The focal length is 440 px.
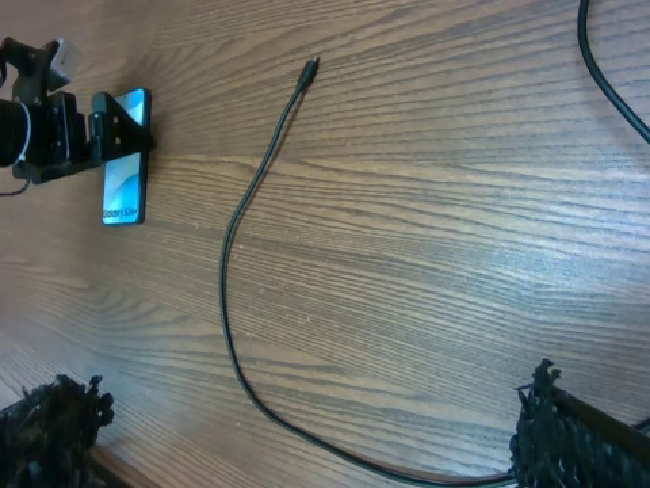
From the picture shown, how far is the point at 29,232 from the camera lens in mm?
639

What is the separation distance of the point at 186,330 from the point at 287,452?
0.160 m

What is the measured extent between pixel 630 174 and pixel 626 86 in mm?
53

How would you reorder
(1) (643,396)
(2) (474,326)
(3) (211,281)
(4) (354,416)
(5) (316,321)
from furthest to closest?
1. (3) (211,281)
2. (5) (316,321)
3. (4) (354,416)
4. (2) (474,326)
5. (1) (643,396)

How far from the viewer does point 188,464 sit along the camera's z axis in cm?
42.9

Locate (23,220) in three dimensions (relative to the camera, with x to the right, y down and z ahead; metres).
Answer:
(-0.458, -0.036, 0.649)

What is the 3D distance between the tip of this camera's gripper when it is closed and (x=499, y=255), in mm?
231

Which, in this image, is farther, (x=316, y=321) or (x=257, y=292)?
(x=257, y=292)

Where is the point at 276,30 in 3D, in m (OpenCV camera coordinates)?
(-0.045, -0.199, 0.406)

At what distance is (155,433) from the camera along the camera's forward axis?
45.9cm

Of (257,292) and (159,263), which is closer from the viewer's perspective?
(257,292)

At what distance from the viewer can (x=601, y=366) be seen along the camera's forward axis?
0.851 ft

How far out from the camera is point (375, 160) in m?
0.344

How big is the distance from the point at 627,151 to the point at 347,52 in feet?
0.710

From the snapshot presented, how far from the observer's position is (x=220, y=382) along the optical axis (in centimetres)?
41.5

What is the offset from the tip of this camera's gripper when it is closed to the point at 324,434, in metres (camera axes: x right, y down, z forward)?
(0.002, 0.118, 0.258)

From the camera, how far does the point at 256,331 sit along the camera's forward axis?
1.299ft

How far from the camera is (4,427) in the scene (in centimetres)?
6.7

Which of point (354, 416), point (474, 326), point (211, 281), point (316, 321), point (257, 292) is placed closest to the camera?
point (474, 326)

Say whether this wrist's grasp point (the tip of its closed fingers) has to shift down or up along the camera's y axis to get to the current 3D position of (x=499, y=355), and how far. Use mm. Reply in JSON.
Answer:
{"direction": "down", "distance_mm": 38}

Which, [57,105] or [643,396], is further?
[57,105]

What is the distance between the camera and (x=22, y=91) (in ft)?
1.347

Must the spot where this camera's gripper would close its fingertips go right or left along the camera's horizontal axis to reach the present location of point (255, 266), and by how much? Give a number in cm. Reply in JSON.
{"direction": "left", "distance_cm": 6.1}

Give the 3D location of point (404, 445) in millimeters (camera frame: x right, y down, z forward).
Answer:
(57, 145, 318)

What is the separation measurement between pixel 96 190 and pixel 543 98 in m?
0.506

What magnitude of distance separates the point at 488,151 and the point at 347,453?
0.247 meters

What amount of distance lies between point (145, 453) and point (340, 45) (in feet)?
1.484
